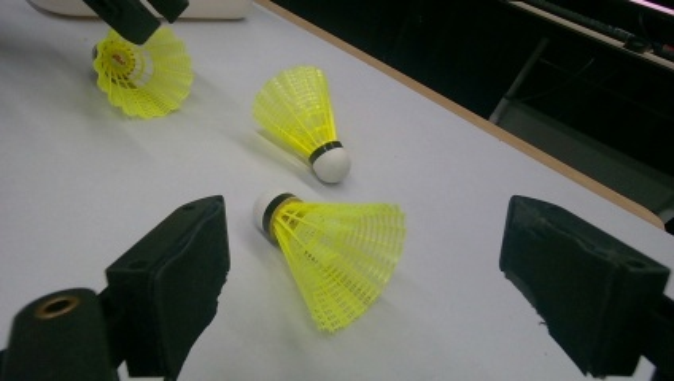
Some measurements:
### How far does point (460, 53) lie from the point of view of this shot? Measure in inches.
62.3

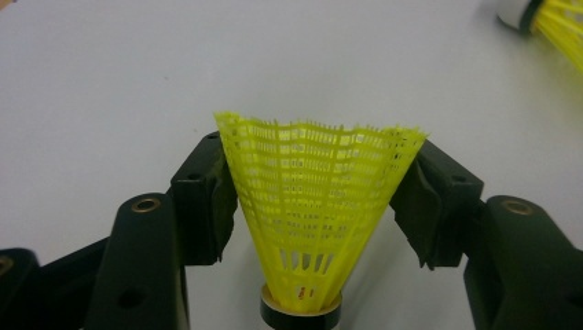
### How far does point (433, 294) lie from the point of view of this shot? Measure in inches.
4.4

